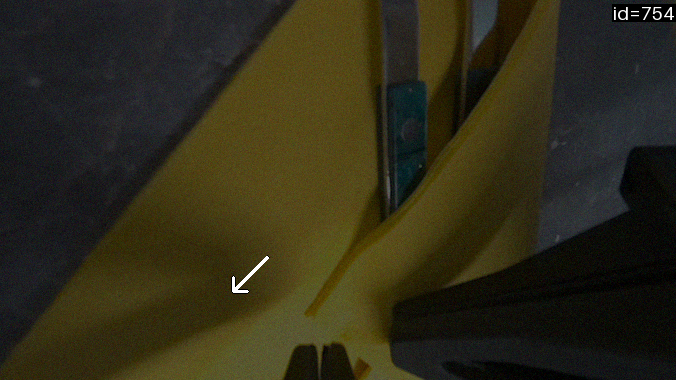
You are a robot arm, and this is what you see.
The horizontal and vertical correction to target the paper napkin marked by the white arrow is two centimetres left and one centimetre up.
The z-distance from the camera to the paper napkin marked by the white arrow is eleven centimetres.
